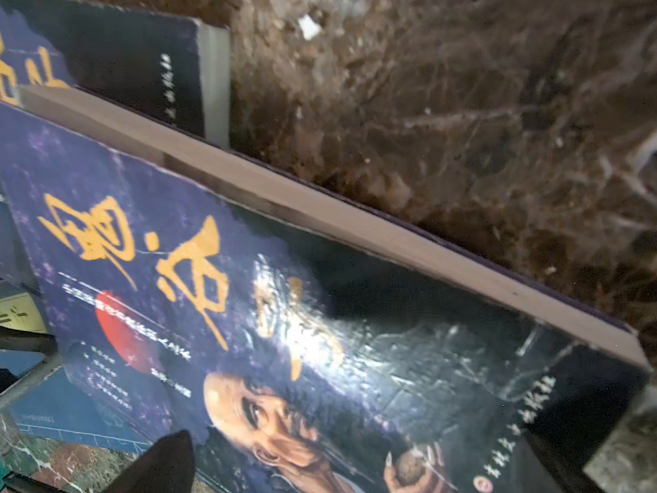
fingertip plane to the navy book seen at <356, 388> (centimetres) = 2
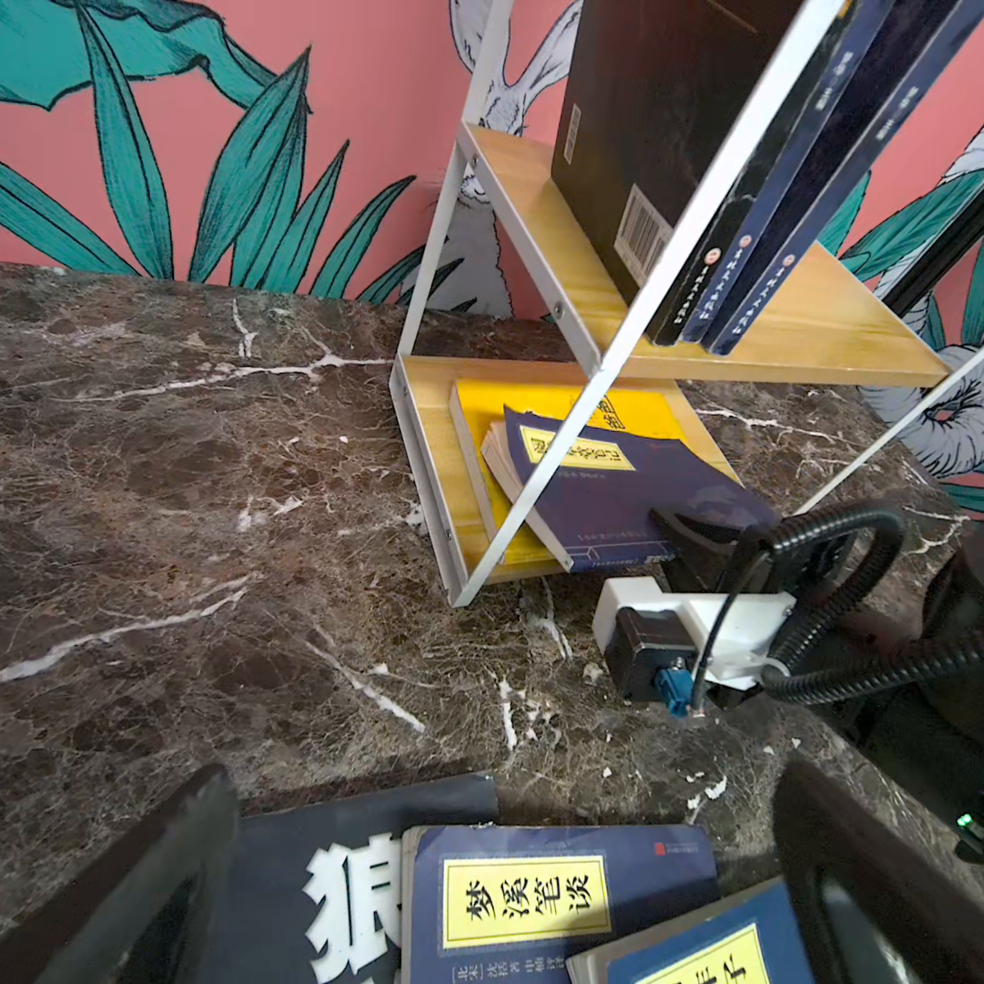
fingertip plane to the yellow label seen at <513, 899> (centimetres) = 9
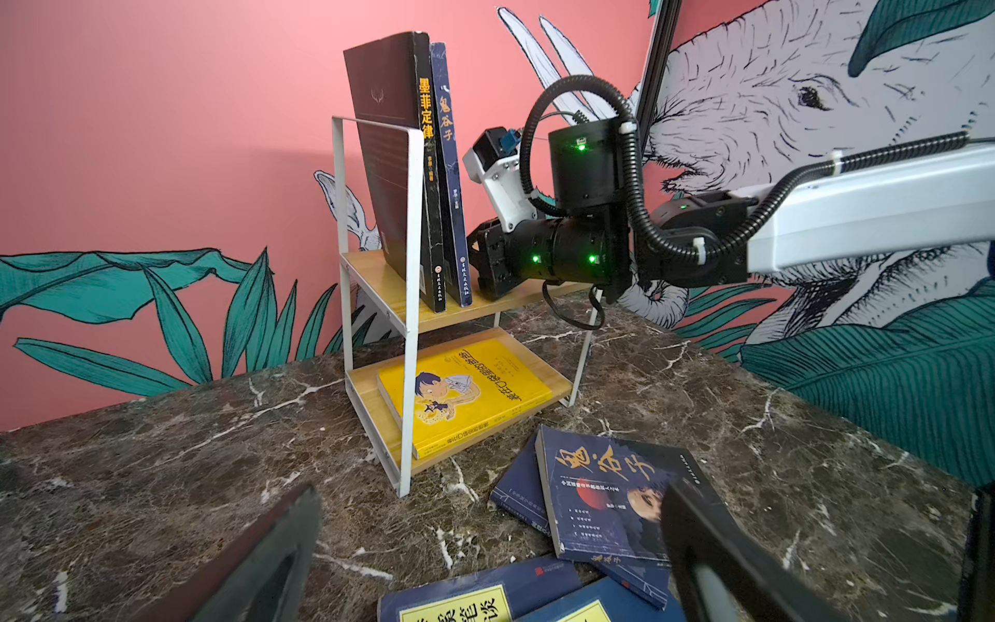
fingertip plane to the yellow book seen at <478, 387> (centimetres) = 33
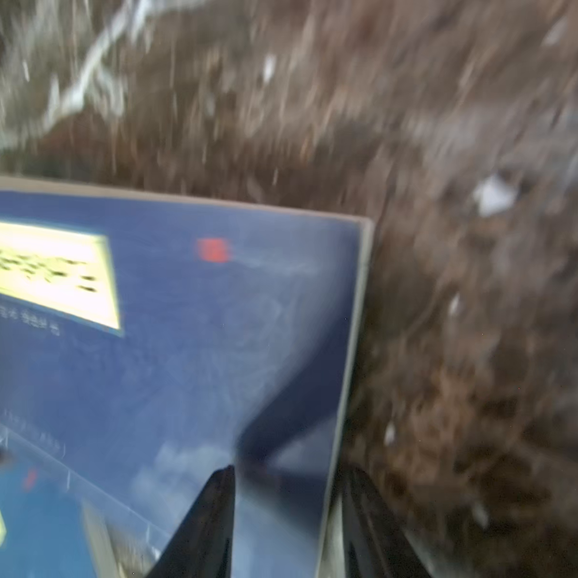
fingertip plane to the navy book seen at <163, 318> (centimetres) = 3
